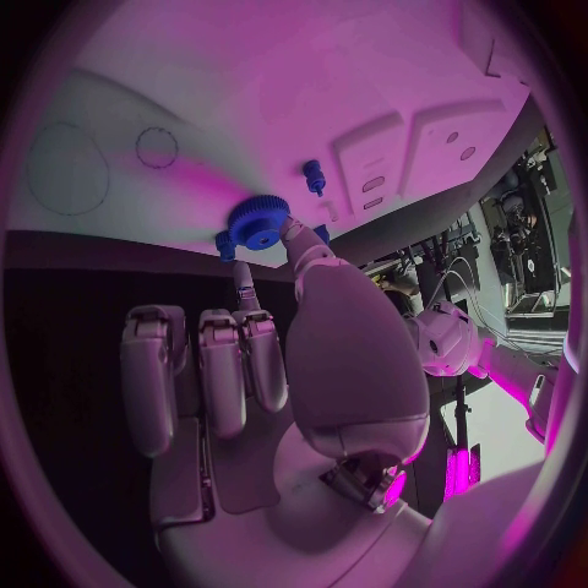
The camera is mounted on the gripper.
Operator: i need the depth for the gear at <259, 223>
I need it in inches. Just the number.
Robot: 5.4
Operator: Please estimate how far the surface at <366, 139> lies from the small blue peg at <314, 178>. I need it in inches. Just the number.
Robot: 1.7
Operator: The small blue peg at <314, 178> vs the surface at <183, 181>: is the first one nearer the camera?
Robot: No.
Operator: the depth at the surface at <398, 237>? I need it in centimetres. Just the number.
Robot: 36.4
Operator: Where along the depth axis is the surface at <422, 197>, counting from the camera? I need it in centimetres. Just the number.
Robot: 17.9
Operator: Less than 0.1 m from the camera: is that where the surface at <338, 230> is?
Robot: No.
